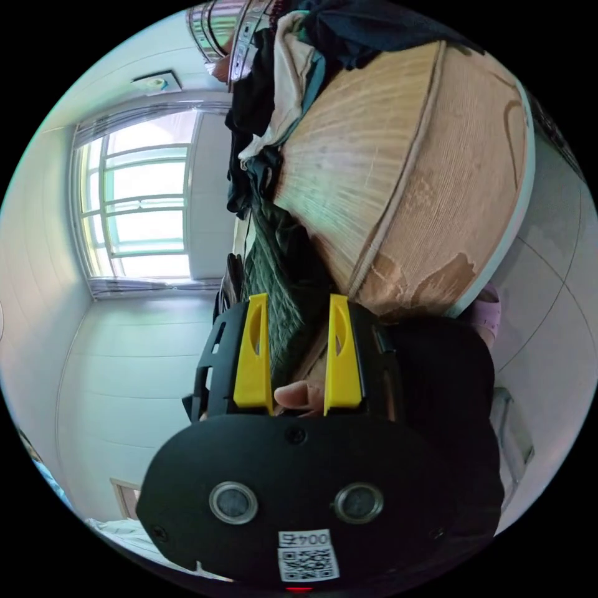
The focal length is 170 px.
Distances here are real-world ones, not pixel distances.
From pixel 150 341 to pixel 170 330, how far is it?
0.393 m

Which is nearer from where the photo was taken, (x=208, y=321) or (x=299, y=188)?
(x=299, y=188)

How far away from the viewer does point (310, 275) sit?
24.7 centimetres

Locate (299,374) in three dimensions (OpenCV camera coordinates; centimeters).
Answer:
(-0.2, 14.9, 35.6)

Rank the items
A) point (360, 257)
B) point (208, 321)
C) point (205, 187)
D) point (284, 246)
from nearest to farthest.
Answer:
point (360, 257)
point (284, 246)
point (205, 187)
point (208, 321)

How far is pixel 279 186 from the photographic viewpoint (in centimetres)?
45.8

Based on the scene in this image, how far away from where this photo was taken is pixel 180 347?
2.241 meters

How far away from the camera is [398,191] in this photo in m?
0.127

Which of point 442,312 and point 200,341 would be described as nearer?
point 442,312

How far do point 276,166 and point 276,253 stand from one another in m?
0.371

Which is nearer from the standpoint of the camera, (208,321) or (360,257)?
(360,257)

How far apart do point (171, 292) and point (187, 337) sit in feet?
3.321

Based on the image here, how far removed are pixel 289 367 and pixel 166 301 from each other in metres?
3.342

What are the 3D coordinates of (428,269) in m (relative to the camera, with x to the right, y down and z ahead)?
(0.146, -0.040, 0.164)

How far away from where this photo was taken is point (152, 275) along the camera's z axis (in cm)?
250.4

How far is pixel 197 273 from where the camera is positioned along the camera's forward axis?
2800 millimetres

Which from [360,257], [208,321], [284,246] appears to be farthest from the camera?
[208,321]

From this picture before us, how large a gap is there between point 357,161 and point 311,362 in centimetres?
32.4

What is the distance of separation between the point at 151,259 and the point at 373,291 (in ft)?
11.577

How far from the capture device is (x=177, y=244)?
240.5cm

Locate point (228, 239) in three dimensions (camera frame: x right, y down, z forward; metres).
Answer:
(-1.165, -1.064, 2.595)

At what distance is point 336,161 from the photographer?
202 mm

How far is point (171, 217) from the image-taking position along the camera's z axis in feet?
6.843
